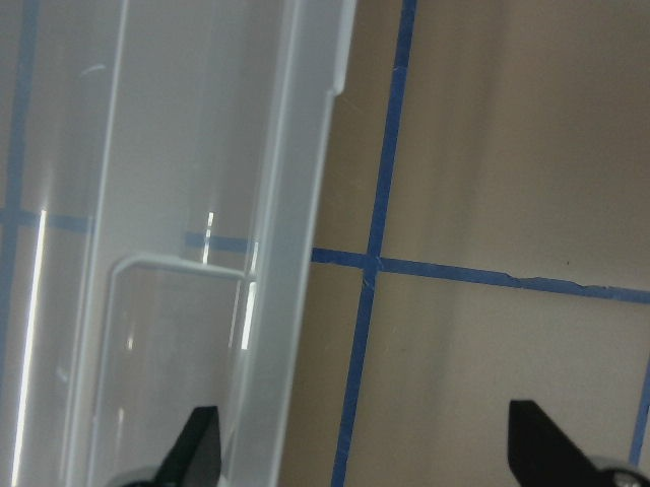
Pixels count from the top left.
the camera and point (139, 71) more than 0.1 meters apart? Yes
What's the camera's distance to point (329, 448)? 0.343 meters
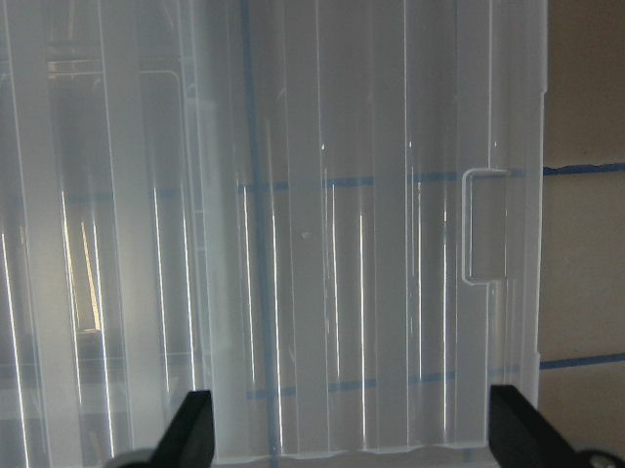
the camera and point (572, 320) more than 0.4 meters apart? Yes
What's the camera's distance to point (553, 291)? 0.550 meters
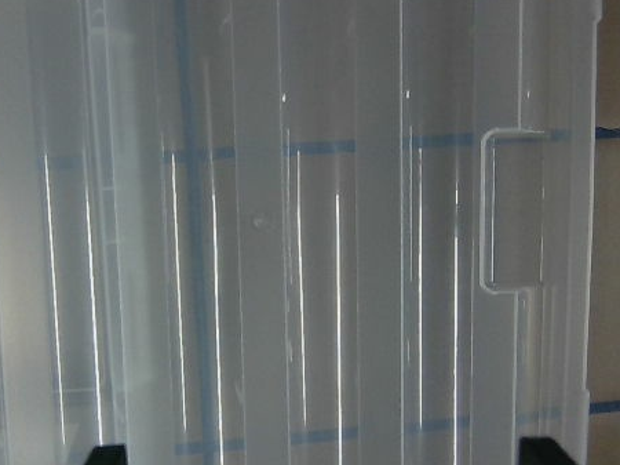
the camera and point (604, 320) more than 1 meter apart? No
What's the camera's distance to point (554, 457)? 0.135 meters
